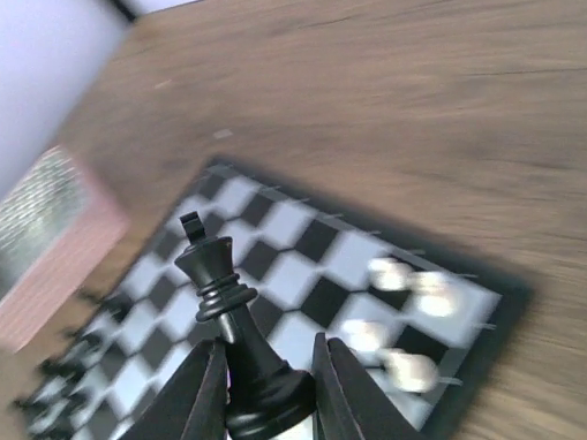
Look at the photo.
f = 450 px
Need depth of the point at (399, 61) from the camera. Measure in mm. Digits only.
375
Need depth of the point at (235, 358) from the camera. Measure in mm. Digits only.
89
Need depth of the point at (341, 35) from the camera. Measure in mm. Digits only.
434
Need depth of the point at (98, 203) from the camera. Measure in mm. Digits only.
427
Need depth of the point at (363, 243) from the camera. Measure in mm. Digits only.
285
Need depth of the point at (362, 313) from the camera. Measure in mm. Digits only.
262
